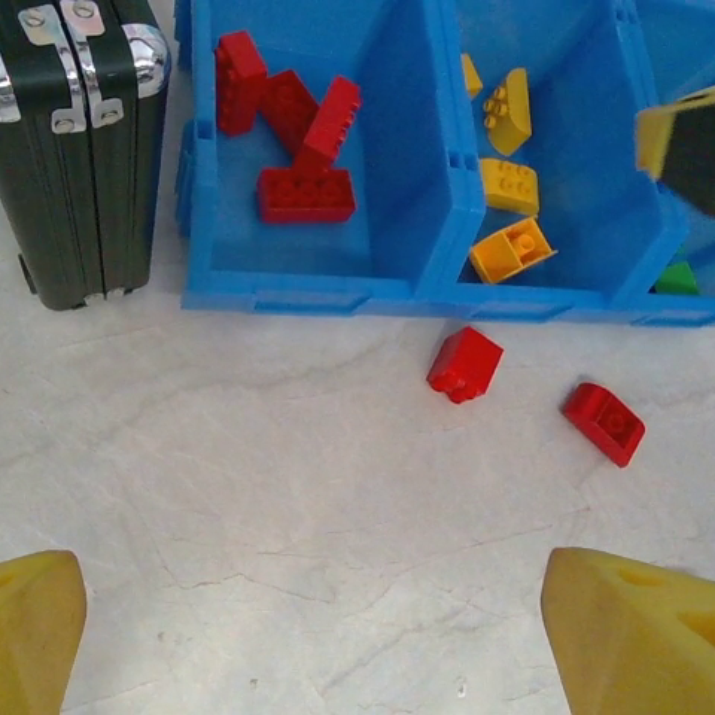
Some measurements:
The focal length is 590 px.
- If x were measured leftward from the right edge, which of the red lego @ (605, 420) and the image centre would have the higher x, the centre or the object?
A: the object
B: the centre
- B
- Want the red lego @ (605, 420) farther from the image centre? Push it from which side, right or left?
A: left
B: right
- A
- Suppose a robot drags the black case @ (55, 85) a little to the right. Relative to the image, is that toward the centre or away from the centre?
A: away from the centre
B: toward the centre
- B
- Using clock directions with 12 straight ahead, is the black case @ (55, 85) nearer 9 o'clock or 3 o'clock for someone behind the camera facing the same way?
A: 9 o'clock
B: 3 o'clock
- A
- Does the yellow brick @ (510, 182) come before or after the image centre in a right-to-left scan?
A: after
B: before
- B
